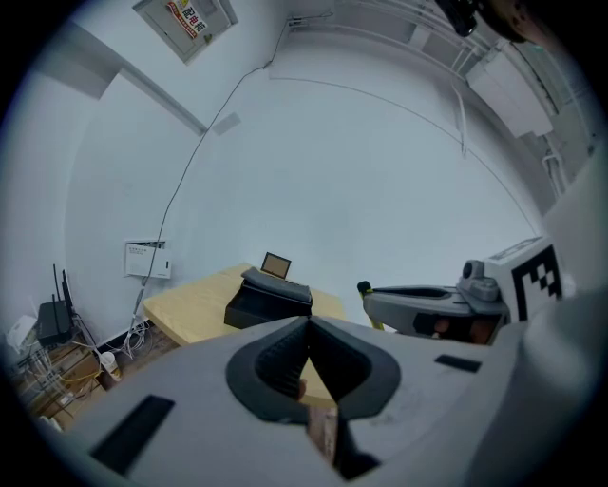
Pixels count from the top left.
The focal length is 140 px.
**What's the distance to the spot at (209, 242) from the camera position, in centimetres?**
82.8 centimetres

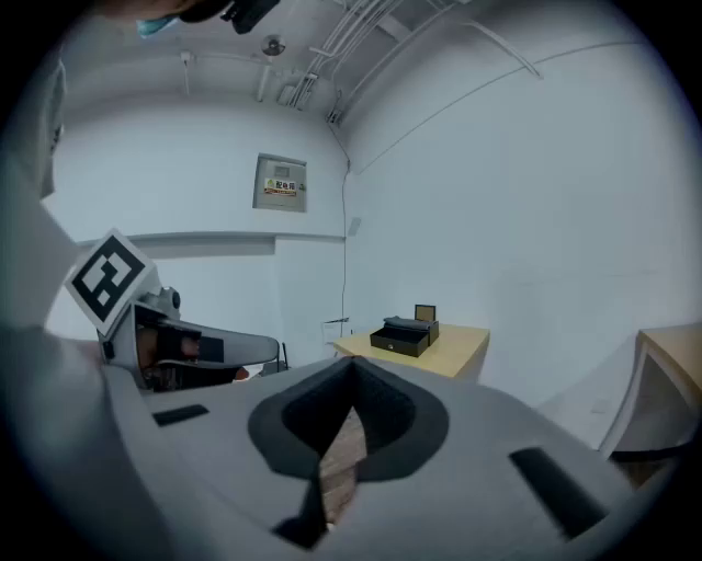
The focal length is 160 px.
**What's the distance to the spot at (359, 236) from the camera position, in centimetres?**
157.1 centimetres

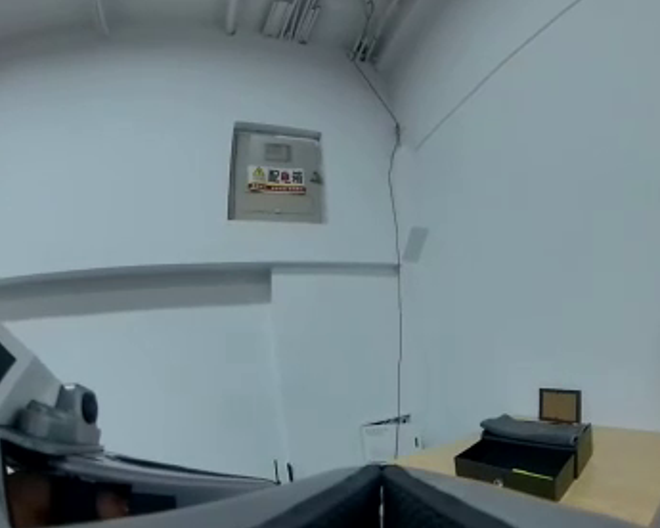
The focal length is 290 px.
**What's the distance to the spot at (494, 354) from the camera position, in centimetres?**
96.2 centimetres

